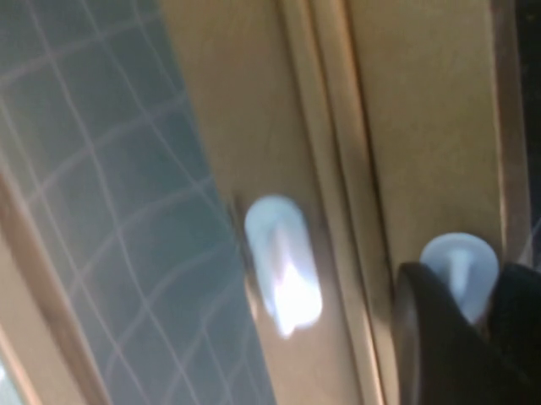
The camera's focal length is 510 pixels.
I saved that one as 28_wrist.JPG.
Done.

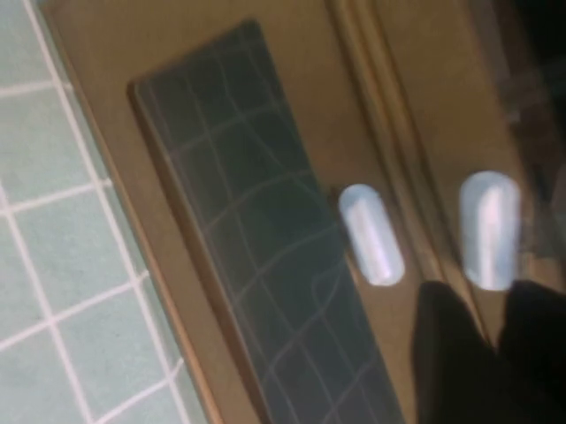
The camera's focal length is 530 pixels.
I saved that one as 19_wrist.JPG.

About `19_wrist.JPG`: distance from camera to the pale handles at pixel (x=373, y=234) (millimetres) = 191
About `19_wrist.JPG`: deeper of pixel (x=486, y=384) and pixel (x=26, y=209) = pixel (x=26, y=209)
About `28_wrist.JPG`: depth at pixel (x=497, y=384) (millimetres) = 64
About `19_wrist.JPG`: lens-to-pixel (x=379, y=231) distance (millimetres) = 191
